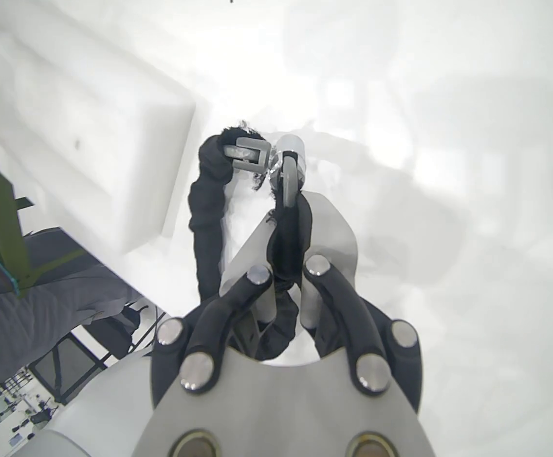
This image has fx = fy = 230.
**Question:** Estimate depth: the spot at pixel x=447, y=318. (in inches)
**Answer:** The depth is 6.9 inches.

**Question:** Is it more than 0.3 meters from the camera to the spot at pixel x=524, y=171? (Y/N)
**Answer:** N.

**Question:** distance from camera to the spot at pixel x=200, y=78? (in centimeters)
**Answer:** Roughly 17.7 centimeters.

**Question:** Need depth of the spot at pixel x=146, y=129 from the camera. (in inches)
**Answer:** Approximately 6.6 inches.

